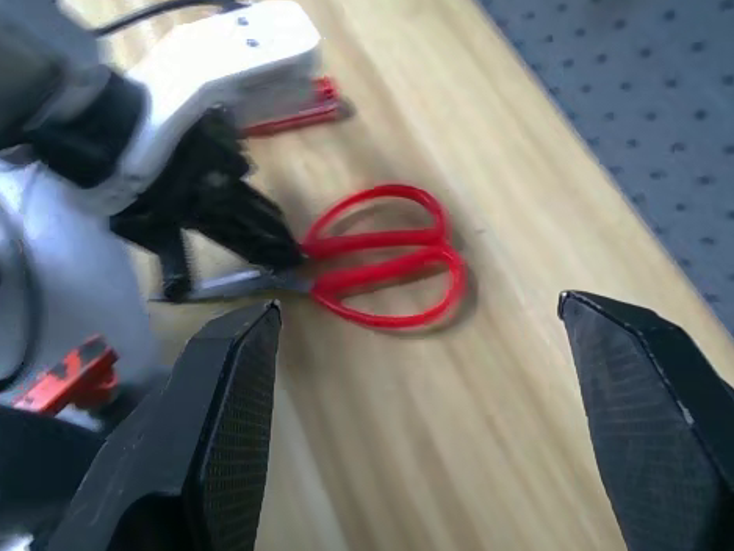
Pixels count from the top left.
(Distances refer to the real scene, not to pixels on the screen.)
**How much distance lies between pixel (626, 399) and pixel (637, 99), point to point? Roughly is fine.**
approx. 307 mm

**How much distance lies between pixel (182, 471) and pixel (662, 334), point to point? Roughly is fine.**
approx. 62 mm

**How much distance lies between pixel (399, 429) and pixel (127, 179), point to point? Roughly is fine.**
approx. 170 mm

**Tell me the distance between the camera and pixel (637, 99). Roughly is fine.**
approx. 342 mm

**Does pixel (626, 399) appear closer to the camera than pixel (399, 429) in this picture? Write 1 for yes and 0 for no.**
1

